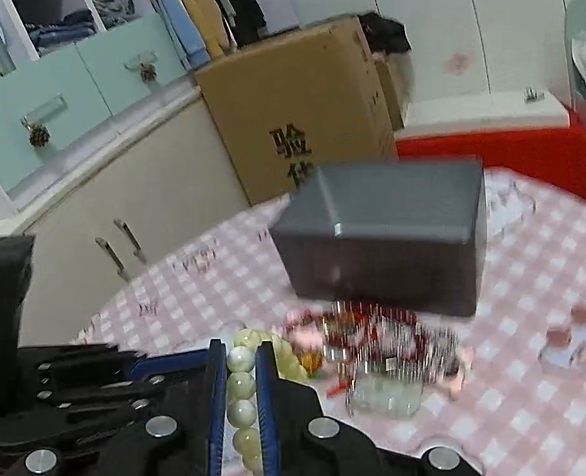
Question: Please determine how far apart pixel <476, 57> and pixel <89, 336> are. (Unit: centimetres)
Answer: 158.7 centimetres

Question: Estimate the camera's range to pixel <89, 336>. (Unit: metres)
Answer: 0.347 metres

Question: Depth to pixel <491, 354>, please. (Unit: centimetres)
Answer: 20.8 centimetres

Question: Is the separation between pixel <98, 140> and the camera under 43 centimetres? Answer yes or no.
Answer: no

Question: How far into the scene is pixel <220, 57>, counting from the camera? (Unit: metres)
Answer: 1.157 metres

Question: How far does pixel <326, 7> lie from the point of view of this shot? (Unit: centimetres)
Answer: 139.6 centimetres

